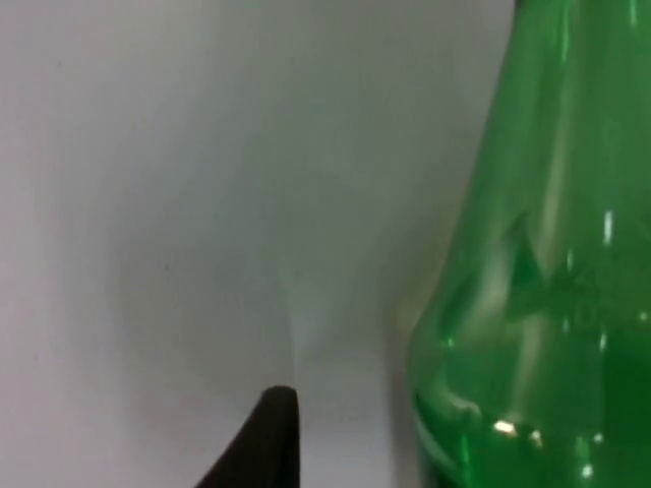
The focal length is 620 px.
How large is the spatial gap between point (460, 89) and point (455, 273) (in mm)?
35

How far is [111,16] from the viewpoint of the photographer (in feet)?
0.359

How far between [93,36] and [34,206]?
3.3 cm

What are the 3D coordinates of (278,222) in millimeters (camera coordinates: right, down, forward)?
(-9, -8, 119)

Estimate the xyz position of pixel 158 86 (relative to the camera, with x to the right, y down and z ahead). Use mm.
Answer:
(-30, -32, 112)

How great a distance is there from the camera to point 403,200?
0.386 ft

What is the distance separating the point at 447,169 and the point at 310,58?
32 mm

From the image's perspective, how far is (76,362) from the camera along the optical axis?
0.126 meters

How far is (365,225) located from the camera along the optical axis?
0.119 metres

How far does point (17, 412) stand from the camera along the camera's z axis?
128 millimetres

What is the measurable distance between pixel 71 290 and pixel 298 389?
0.160 feet

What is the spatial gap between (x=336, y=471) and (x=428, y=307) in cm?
4.1

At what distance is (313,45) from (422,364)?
0.065 m

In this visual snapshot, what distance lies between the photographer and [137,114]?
0.373 ft

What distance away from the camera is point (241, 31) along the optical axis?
0.110 meters

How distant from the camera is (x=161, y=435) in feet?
0.426

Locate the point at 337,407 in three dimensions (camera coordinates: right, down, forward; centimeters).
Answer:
(0.3, 3.0, 12.8)

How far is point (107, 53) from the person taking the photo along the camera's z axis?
0.111 metres
